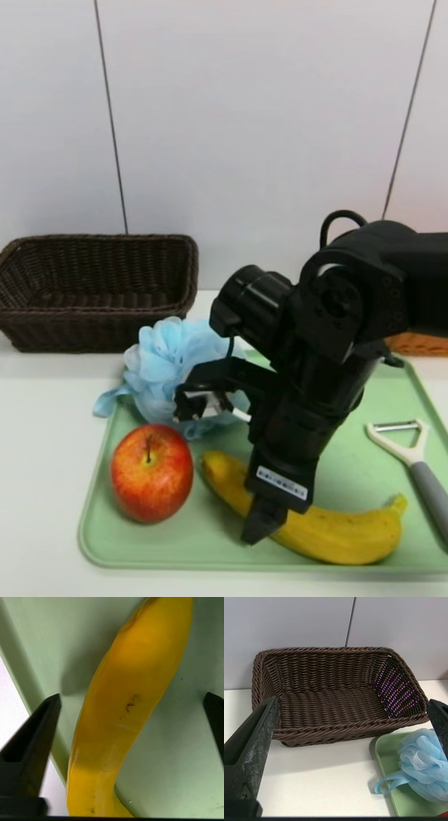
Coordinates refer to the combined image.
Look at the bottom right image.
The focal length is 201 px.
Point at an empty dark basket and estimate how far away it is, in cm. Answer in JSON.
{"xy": [336, 696], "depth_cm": 45.7}
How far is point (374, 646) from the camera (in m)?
0.43
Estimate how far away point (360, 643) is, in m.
0.42
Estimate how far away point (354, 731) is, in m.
0.30
